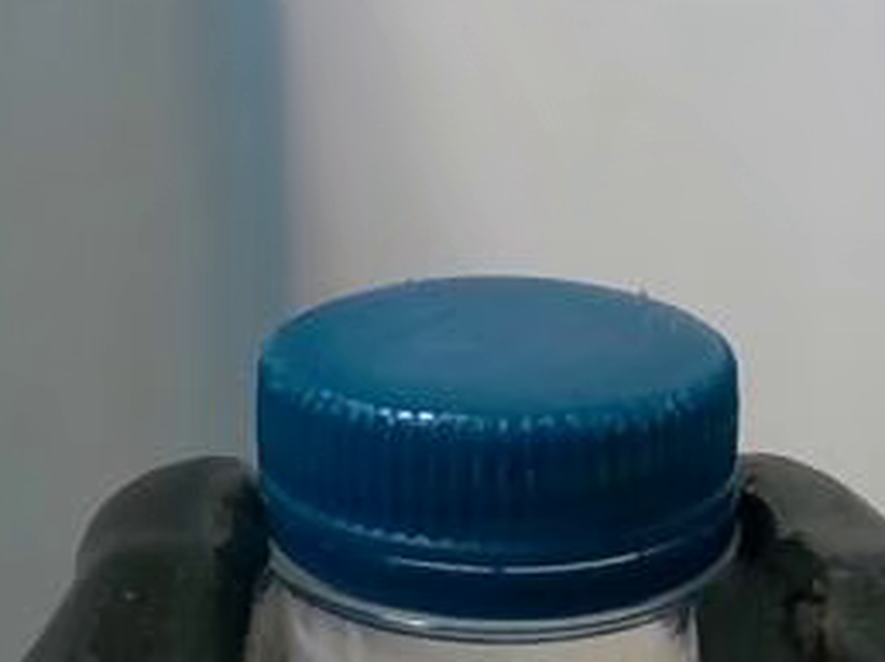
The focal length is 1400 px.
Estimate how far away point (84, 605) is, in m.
0.076
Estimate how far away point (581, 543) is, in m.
0.075
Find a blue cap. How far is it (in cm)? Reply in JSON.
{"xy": [485, 447], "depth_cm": 7.4}
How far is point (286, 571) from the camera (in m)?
0.084
